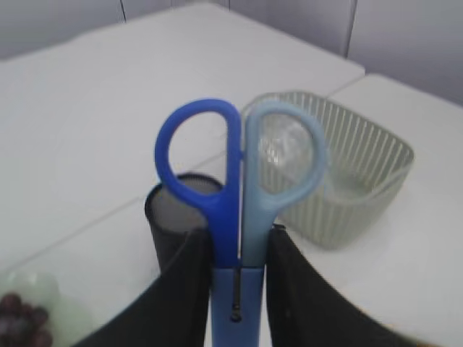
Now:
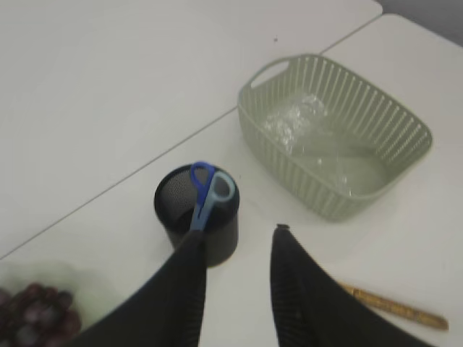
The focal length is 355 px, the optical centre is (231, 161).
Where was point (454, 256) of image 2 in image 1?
[456, 272]
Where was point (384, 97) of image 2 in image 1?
[366, 123]
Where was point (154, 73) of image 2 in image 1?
[158, 121]
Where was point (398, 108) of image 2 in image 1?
[380, 131]
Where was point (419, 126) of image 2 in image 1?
[401, 144]
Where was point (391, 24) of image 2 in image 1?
[374, 82]
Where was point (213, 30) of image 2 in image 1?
[213, 89]
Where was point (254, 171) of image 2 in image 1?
hidden
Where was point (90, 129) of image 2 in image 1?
[93, 164]
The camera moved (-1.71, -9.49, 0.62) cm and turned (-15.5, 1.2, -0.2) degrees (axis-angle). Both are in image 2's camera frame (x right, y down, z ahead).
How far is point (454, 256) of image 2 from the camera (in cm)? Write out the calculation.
Same point in image 1: (456, 272)
Lens distortion: small
Corrected for the turn = (456, 272) rotated by (15.5, -1.2, 0.2) degrees = (436, 173)
Shift in y = 173 - 256 = -83 px
Pixels from centre = 173 - 161 = 12 px
Depth = (focal length × move down - pixels from centre × move ahead) / shift = (355 × (-9.49) - 12 × 0.62) / (-83) = (-3368.95 - 7.44) / (-83) = -3376.39 / (-83) = 40.7 cm
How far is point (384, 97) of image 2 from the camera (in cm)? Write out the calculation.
Same point in image 1: (366, 123)
Lens distortion: small
Corrected for the turn = (366, 123) rotated by (15.5, -1.2, 0.2) degrees = (367, 22)
Shift in y = 22 - 97 = -75 px
Pixels from centre = 22 - 161 = -139 px
Depth = (focal length × move down - pixels from centre × move ahead) / shift = (355 × (-9.49) - (-139) × 0.62) / (-75) = (-3368.95 - (-86.18)) / (-75) = -3282.77 / (-75) = 43.8 cm
